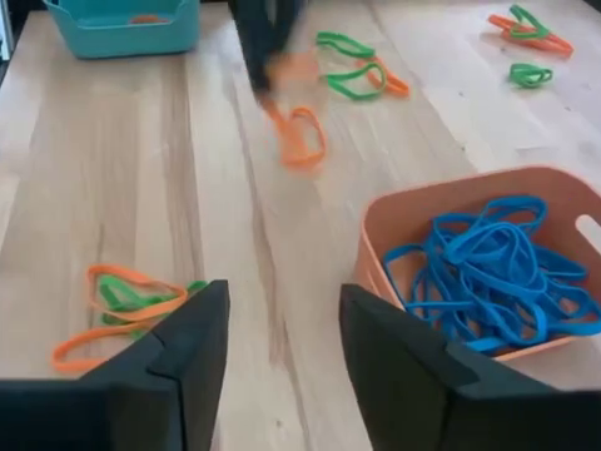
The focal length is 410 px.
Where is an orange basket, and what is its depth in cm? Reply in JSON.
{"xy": [396, 223], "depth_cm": 26.2}
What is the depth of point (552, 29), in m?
0.49
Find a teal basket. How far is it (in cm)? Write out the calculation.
Pixel: (102, 35)
Edges: (59, 29), (198, 29)
Apparent size = 198 - 59 = 139 px
True size ≈ 13.6 cm
Distance from the camera = focal length × true size / apparent size = 410 × 13.6 / 139 = 40.1 cm
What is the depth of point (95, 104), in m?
0.38
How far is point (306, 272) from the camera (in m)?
0.28
